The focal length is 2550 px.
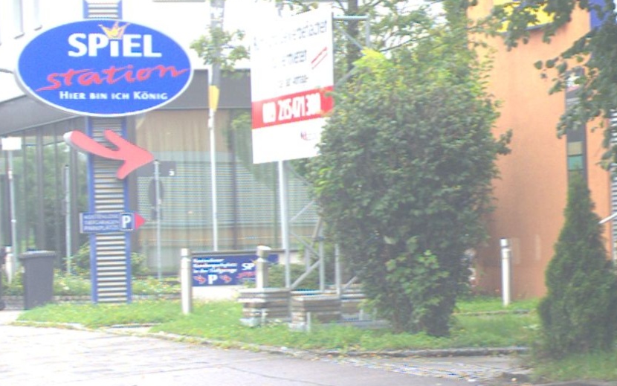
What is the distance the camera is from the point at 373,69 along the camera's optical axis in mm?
29381

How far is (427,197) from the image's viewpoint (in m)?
24.4

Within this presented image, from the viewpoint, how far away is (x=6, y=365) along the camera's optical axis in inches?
1074

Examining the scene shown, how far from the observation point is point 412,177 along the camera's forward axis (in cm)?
2461

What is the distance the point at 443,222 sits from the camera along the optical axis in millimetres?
24642

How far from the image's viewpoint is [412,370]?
862 inches

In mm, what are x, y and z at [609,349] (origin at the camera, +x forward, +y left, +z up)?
(18613, -2204, -1134)

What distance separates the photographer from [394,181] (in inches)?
971

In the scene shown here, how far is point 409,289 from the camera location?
25.0 meters

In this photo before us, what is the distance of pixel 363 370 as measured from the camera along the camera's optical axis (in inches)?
877
